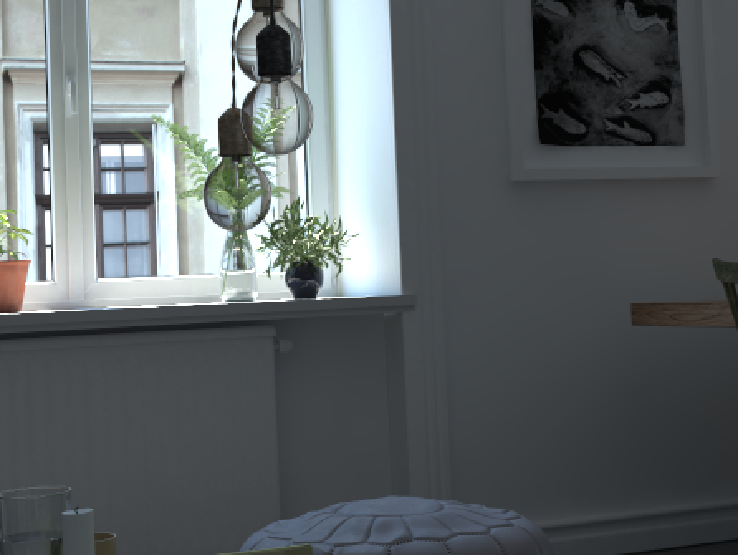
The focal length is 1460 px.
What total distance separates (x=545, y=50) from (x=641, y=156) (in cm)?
43

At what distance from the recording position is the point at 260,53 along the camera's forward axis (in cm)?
148

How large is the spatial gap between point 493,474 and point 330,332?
60cm

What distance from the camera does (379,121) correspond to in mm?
4055

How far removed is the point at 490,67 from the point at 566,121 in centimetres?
28

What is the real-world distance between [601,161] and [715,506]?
3.50ft

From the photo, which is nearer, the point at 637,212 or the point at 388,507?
the point at 388,507

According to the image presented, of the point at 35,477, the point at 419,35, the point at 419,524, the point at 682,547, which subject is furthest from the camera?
the point at 682,547

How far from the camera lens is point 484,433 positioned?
13.3 ft

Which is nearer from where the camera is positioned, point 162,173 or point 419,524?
point 419,524

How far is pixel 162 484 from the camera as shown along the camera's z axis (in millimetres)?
3764

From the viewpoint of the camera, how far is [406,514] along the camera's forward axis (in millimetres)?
2666

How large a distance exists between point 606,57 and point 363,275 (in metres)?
0.96

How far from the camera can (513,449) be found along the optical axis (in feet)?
13.4

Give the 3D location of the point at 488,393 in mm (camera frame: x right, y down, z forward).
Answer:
(335, 320, 4064)

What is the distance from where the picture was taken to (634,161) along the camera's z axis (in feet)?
13.9

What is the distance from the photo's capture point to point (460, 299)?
13.3 ft

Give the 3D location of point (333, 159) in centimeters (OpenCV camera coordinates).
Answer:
(-11, -36, 442)

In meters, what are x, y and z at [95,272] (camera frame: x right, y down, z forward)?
(-0.77, -0.02, 4.17)

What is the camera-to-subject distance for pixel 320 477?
158 inches

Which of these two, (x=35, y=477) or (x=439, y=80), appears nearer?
(x=35, y=477)

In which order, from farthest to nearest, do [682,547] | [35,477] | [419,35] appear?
[682,547] → [419,35] → [35,477]

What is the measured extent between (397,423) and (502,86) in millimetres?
987
